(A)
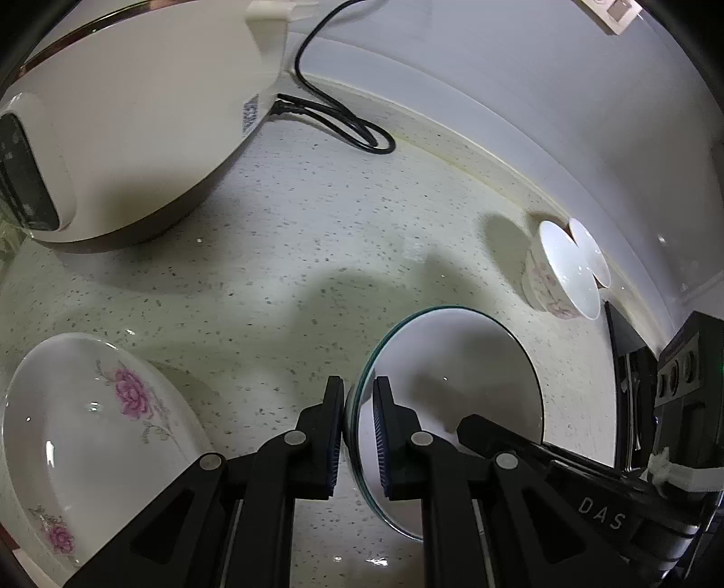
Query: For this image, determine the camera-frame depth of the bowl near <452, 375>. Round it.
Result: About 0.15 m.
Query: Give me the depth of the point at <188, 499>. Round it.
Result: About 0.05 m.
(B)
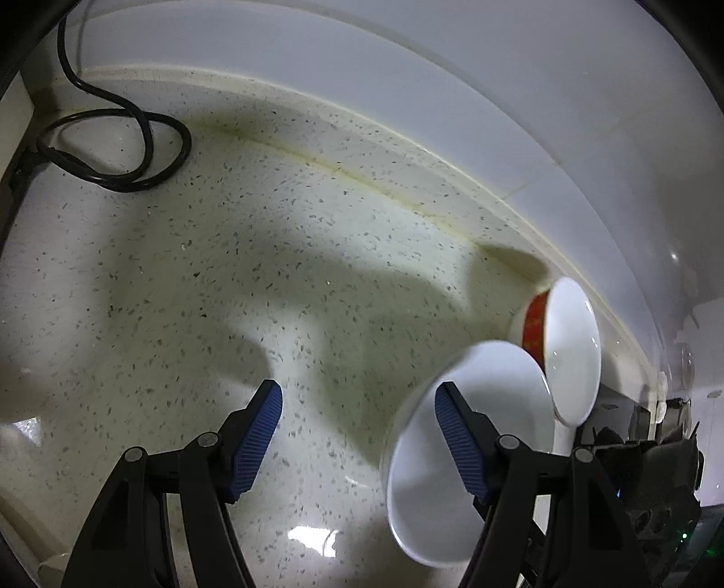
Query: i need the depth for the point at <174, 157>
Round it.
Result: About 0.11 m.
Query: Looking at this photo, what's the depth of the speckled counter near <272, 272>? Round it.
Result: About 0.13 m.
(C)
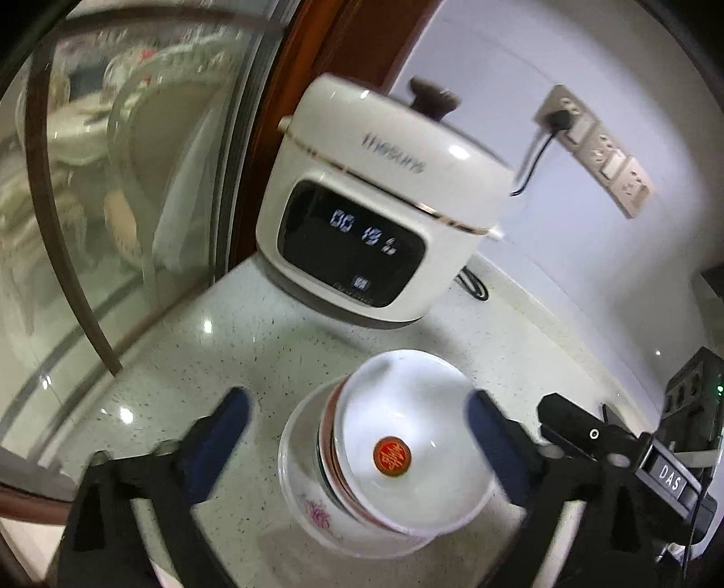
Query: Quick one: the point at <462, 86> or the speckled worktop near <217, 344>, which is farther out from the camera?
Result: The point at <462, 86>.
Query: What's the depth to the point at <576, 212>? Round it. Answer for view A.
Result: About 0.28 m.
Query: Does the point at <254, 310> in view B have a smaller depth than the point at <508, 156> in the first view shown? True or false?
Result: True.
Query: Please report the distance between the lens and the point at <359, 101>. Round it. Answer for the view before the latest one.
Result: About 0.11 m.
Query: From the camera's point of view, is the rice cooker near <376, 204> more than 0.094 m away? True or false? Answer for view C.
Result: True.
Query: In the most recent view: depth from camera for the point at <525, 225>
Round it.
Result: About 0.38 m.
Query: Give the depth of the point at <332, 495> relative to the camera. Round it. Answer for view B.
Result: About 0.11 m.
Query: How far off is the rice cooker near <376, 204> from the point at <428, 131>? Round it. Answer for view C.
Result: About 0.06 m.
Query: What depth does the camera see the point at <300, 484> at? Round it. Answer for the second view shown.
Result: About 0.11 m.
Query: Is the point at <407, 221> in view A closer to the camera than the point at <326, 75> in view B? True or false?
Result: False.
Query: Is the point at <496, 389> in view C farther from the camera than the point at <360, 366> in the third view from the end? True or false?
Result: True.
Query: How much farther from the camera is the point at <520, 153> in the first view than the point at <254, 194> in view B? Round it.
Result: 0.12 m.
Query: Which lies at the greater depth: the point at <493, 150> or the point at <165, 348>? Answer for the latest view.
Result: The point at <493, 150>.
